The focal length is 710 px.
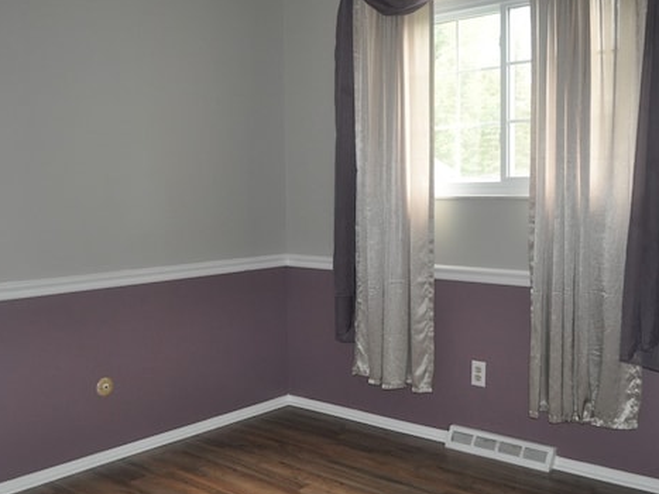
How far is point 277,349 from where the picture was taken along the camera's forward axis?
4044 mm

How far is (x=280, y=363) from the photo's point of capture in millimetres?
4059

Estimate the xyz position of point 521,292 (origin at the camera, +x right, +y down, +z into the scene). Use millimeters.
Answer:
(865, 207, 3187)

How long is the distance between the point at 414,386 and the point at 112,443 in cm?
145

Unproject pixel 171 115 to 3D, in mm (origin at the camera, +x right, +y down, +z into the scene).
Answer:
(-775, -647, 3449)

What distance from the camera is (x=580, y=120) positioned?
2.83 meters

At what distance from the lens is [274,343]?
4028mm

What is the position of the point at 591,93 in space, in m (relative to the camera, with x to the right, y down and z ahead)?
(1.04, -0.61, 2.80)

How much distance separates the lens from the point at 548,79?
9.51ft

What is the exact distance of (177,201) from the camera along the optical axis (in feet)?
11.5

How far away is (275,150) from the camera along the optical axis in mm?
4002

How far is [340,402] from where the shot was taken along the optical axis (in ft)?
12.7

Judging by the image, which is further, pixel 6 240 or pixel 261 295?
pixel 261 295

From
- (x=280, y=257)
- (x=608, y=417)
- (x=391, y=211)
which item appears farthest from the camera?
(x=280, y=257)

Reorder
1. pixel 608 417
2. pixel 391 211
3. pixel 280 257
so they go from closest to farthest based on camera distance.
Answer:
pixel 608 417, pixel 391 211, pixel 280 257

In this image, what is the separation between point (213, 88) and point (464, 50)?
128 cm

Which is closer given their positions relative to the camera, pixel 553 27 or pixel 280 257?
pixel 553 27

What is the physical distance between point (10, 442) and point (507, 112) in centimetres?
258

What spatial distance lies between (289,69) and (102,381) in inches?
77.5

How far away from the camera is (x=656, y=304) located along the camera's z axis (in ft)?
8.77

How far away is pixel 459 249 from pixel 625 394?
98cm

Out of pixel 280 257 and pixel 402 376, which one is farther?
pixel 280 257

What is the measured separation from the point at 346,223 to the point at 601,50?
1402mm
